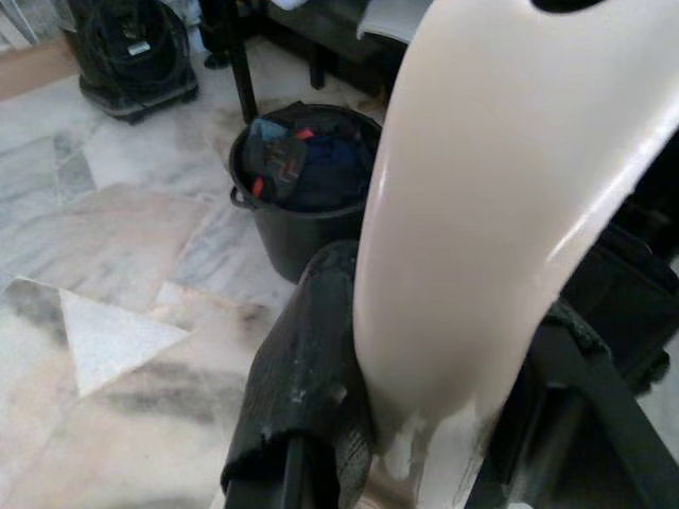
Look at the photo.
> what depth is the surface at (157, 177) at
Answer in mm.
1089 millimeters
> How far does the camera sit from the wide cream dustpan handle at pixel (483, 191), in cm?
7 centimeters
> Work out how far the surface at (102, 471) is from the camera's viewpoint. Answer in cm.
72 centimeters
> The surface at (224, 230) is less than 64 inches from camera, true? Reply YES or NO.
YES
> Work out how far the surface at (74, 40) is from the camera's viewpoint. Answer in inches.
42 inches
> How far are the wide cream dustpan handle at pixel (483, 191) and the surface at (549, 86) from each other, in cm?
2 centimeters
